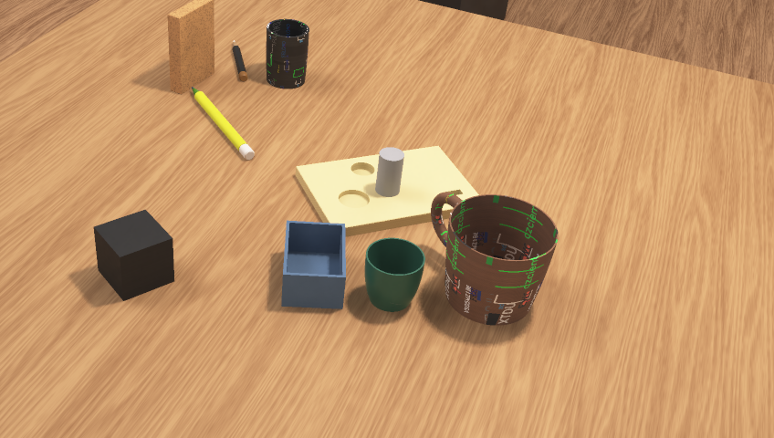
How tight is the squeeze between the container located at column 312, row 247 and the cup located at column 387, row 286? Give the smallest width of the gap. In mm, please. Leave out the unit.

15

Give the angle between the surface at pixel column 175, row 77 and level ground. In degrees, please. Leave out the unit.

90

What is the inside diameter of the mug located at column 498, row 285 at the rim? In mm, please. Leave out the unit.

85

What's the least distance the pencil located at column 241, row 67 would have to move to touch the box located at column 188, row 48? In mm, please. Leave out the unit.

25

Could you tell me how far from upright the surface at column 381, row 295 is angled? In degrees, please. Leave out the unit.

9

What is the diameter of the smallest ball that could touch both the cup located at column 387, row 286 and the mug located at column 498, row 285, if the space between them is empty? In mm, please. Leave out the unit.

18

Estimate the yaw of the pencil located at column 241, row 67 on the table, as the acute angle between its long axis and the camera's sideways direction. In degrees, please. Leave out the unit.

76

